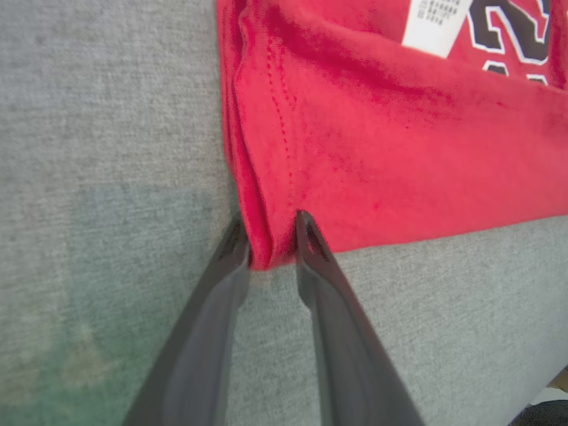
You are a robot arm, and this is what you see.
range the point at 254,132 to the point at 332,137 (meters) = 0.030
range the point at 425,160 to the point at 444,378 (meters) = 0.110
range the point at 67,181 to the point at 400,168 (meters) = 0.115
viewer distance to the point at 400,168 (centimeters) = 11.9
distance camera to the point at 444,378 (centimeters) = 14.9
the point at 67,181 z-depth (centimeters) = 7.2
